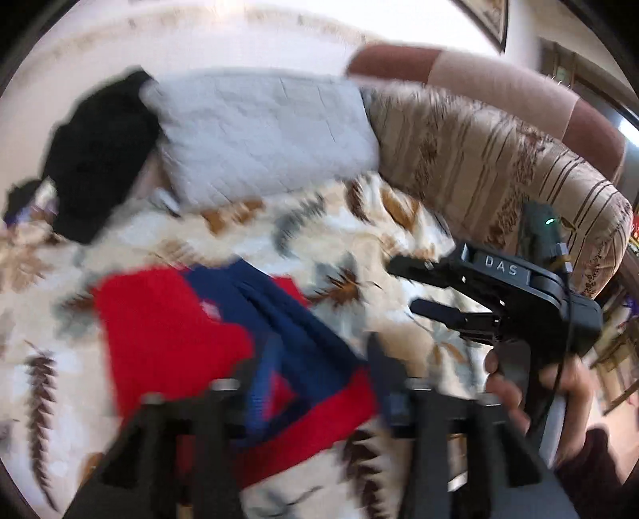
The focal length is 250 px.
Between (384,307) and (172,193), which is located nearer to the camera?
(384,307)

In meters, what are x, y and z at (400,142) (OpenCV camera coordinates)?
(0.224, -0.364, 0.576)

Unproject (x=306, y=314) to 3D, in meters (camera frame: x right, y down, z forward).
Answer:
(-0.013, 0.042, 0.260)

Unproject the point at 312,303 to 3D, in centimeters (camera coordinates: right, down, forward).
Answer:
(-0.8, 3.8, 32.7)

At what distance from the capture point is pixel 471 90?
401 mm

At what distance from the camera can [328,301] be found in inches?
13.18

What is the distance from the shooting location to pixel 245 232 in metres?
0.410

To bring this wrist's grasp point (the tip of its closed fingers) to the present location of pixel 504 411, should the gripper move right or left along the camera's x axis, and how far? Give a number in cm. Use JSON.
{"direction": "right", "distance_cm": 6.4}

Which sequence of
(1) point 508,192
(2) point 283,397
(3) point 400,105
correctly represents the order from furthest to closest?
1. (3) point 400,105
2. (1) point 508,192
3. (2) point 283,397

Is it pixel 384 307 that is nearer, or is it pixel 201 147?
pixel 384 307

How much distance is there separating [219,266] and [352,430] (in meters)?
0.263

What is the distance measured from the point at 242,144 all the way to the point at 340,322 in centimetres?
38.6

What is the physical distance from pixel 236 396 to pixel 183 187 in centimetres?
42.8

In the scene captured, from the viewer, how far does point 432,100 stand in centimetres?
45.0

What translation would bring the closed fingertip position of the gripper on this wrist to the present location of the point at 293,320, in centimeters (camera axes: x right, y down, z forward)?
(-2.7, 1.3, 12.8)

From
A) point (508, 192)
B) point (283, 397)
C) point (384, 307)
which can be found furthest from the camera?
point (508, 192)

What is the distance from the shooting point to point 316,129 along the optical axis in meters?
0.522

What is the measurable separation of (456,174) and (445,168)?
0.108ft

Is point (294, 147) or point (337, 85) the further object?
point (337, 85)

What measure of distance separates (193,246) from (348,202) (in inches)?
13.35

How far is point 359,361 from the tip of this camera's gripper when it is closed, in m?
0.112

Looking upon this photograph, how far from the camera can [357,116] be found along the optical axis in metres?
0.589

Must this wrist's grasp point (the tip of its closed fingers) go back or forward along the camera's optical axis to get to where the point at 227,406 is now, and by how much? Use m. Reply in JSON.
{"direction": "back", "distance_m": 0.062}

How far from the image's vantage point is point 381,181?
59.0 centimetres

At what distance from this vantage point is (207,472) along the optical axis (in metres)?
0.040

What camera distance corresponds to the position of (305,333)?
250mm

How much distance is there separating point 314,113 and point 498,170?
45.4 cm
